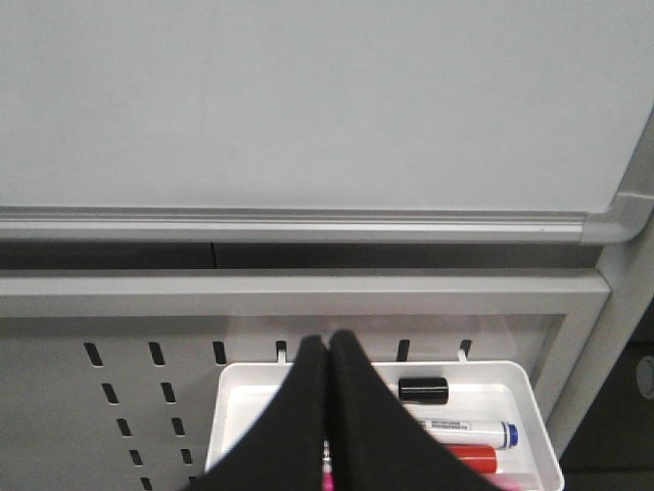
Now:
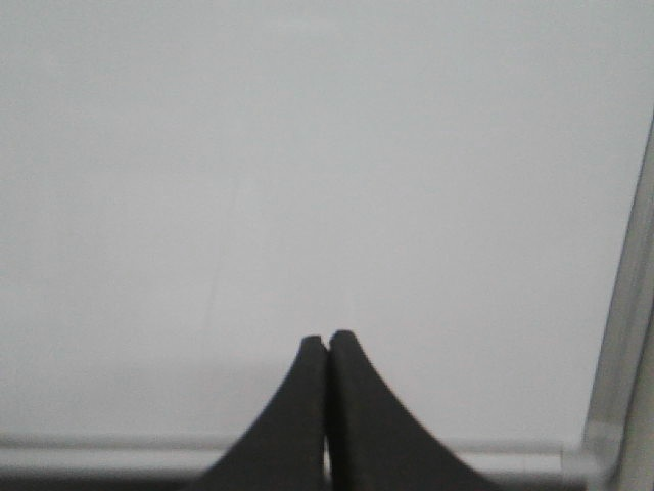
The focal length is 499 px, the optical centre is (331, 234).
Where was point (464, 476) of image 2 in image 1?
on the gripper
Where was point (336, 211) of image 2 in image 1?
out of view
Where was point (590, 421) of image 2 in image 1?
[620, 189]
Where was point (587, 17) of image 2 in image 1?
out of view
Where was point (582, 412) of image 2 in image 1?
[614, 180]
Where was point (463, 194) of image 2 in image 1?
out of view
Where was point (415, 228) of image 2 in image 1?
out of view
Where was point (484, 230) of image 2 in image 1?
out of view
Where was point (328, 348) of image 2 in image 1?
on the gripper
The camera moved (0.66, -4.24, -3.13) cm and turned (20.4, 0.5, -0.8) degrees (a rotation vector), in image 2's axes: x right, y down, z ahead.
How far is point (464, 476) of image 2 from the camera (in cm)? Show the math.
In image 1: it moves with the camera, so can't triangulate
Estimated depth ≈ 6.4 cm
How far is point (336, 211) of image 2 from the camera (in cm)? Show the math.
In image 1: out of view, so can't triangulate
Estimated depth ≈ 31.8 cm
